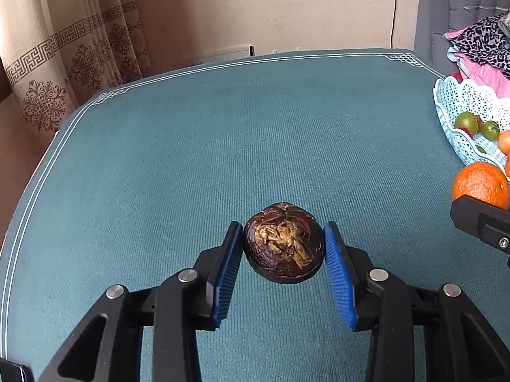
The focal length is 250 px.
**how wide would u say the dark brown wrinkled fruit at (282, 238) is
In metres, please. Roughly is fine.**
roughly 0.04 m

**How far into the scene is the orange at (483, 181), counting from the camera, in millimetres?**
roughly 97 mm

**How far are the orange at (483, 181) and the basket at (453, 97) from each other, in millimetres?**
roughly 257 mm

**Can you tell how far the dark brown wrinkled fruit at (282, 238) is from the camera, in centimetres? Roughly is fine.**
roughly 10 cm

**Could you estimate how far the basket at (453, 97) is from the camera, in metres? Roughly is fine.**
roughly 0.28 m

